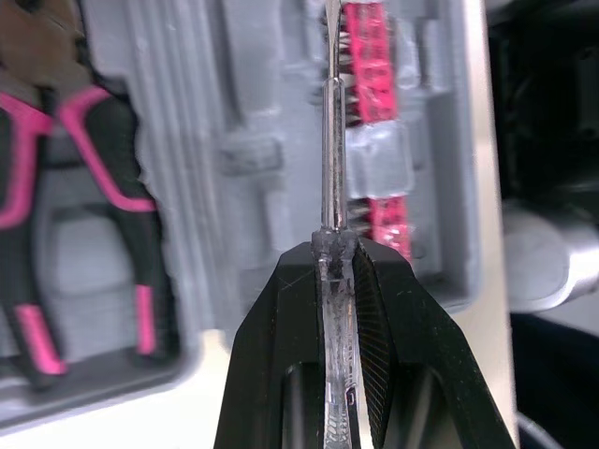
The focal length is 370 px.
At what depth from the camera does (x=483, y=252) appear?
0.193 metres

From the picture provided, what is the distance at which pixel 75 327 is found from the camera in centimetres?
13.2

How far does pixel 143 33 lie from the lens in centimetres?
12.4

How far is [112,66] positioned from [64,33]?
17 millimetres

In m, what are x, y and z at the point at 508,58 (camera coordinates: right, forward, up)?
(0.172, 0.301, 0.138)

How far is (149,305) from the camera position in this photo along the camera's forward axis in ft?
0.434

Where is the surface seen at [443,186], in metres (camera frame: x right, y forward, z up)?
(0.066, 0.171, 0.018)

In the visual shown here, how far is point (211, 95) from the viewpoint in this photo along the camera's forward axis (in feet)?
0.438

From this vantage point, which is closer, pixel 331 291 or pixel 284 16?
pixel 331 291

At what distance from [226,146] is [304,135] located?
3.3cm

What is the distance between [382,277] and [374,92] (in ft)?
0.333

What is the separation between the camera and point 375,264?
7.8 centimetres

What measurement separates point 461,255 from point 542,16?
8.85 inches

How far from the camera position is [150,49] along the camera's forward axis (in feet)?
0.410

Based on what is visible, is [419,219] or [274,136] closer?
[274,136]

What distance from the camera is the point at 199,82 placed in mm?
131

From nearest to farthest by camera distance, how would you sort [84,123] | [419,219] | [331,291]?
[331,291]
[84,123]
[419,219]

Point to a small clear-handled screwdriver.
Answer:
(333,140)
